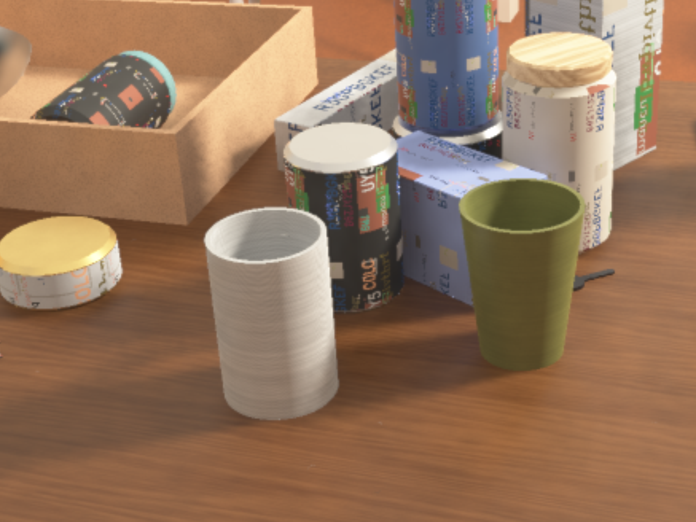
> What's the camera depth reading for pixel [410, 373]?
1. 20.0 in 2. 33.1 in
2.
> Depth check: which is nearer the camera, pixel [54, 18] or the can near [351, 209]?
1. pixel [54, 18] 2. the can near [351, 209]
2.
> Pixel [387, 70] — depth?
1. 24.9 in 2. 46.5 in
2.
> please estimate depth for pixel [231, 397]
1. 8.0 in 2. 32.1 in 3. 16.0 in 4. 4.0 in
2.
